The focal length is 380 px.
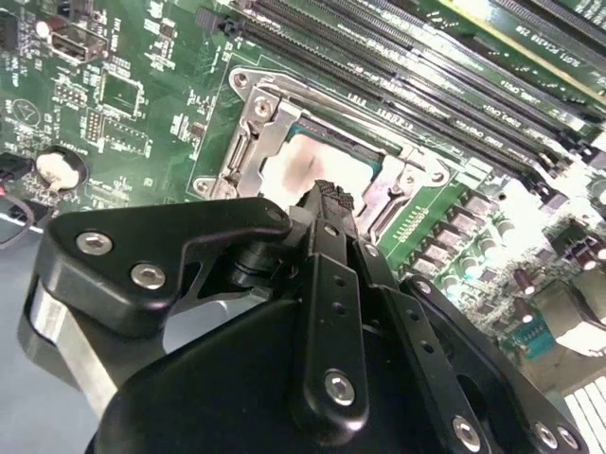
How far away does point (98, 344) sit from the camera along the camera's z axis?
0.212 feet

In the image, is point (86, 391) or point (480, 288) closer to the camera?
point (86, 391)

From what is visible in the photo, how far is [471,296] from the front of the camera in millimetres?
208

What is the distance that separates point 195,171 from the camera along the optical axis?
178 mm

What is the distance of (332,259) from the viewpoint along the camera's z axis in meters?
0.099

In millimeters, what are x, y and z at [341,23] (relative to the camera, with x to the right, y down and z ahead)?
(14, -72, 133)

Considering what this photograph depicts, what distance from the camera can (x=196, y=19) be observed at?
122mm

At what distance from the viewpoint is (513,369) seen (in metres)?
0.095

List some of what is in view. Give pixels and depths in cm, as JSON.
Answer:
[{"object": "cover", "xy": [253, 127], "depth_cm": 15.8}, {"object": "cpu", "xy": [285, 163], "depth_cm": 16.3}]

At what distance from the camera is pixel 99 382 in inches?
2.45

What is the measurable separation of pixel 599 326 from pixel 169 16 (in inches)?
9.05

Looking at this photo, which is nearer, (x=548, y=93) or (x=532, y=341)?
(x=548, y=93)

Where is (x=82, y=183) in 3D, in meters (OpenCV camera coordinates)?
(-0.110, -0.021, 0.188)

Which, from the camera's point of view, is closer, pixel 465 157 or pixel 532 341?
pixel 465 157

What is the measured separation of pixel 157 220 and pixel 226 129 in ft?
0.294

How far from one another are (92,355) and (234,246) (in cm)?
4.6

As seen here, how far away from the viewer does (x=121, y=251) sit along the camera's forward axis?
0.235 feet

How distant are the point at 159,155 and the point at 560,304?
0.686ft
